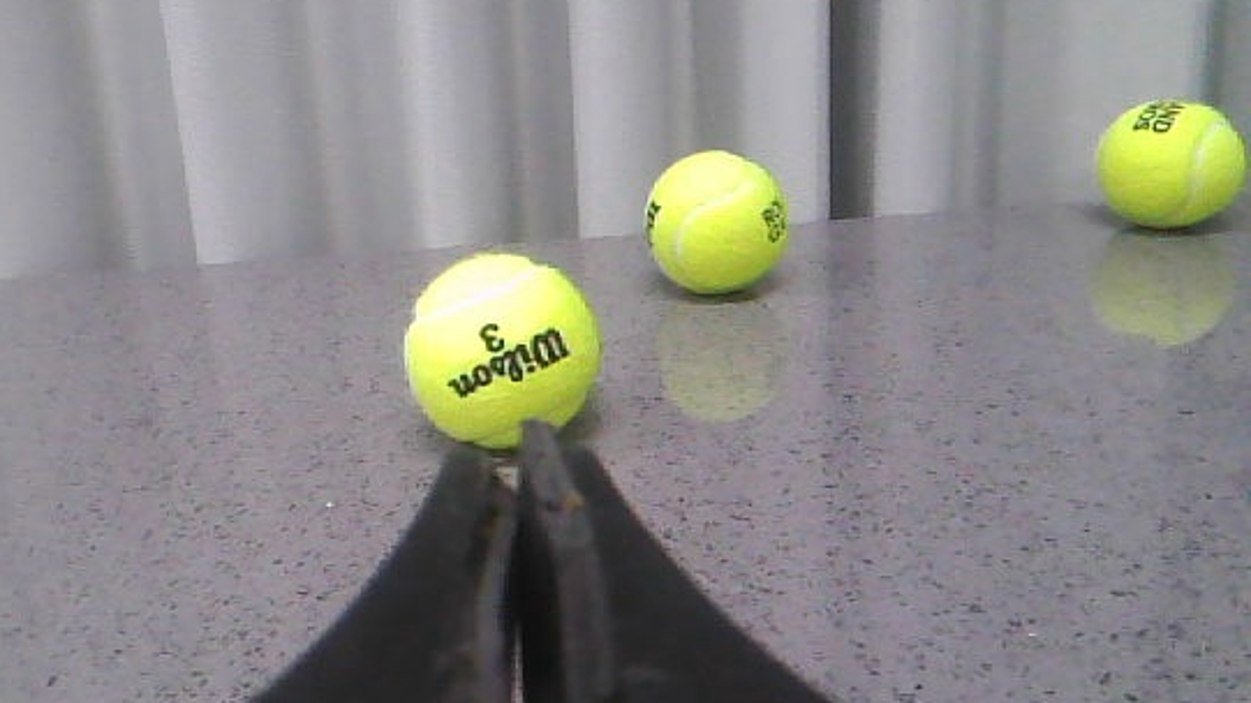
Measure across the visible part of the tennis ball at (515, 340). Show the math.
Real size ≈ 6.6 cm
Edges: (413, 387), (588, 308)
Size in the image = sqrt((588 - 413)^2 + (387 - 308)^2) = 192 px
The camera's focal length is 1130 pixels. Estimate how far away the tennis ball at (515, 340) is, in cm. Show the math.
Distance = focal length * real size / size in the image = 1130 * 6.6 / 192 = 38.8 cm
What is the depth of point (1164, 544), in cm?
31.2
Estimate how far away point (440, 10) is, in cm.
63.5
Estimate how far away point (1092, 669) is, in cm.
26.5
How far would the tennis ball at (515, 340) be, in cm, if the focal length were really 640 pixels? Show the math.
Distance = focal length * real size / size in the image = 640 * 6.6 / 192 = 22.0 cm
